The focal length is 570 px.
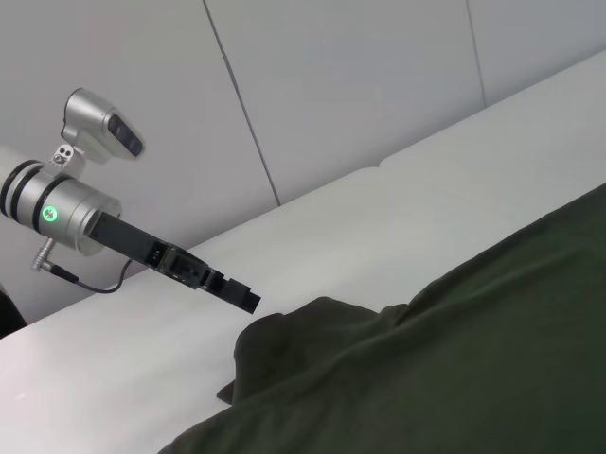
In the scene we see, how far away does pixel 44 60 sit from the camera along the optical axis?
685mm

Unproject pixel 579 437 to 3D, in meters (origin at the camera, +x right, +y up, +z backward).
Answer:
(0.166, -0.129, -0.356)

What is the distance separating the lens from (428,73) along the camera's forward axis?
879mm

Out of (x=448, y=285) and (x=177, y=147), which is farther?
(x=177, y=147)

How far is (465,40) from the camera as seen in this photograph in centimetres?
88.0

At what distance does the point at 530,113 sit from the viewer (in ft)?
2.795

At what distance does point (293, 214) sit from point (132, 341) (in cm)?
28.4

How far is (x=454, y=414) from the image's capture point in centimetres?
40.0

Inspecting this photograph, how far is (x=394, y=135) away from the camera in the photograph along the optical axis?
898 millimetres

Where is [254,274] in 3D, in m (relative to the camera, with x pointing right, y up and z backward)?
(-0.065, -0.055, -0.683)

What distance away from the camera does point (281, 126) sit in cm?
82.5

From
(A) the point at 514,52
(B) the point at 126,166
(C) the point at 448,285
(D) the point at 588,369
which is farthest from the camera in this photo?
(A) the point at 514,52

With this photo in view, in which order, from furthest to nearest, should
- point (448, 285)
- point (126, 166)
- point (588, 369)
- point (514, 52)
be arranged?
1. point (514, 52)
2. point (126, 166)
3. point (448, 285)
4. point (588, 369)

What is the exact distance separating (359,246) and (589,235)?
0.780 ft

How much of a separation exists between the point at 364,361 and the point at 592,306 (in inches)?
7.22

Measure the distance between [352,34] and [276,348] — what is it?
1.599 feet

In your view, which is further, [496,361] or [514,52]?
[514,52]

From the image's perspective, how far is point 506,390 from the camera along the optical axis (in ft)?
1.329

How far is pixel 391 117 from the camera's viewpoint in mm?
884

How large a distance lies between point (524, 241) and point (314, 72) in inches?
15.70

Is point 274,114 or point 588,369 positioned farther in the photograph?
point 274,114

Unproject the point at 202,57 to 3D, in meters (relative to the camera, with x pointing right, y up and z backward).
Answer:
(-0.138, 0.223, -0.750)

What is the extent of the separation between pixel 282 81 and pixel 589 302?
50.3 centimetres
